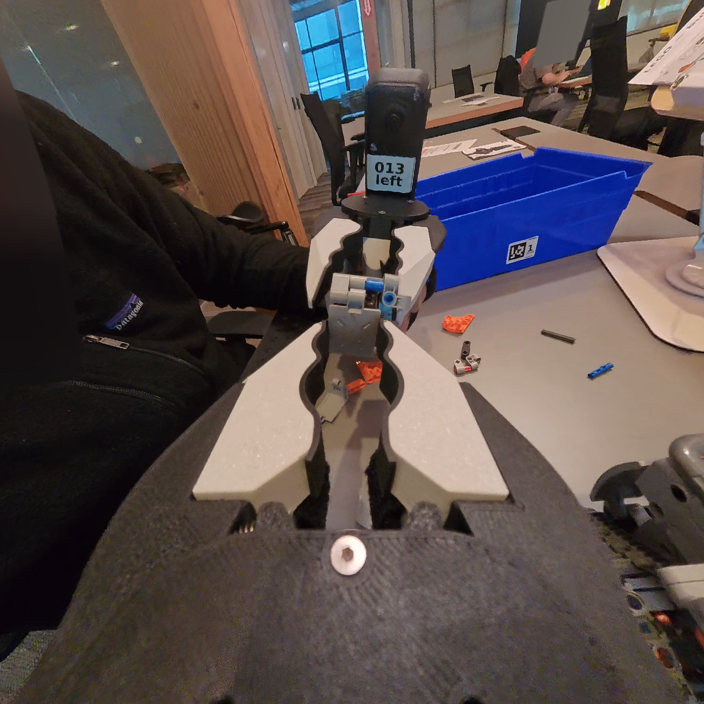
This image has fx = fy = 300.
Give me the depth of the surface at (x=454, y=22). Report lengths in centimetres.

491.5 cm

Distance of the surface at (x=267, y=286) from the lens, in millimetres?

415 mm

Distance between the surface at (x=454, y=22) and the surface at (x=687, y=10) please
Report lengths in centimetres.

448.9 cm

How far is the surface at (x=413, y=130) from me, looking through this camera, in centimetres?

21.4 cm

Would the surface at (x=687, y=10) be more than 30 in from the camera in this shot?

Yep

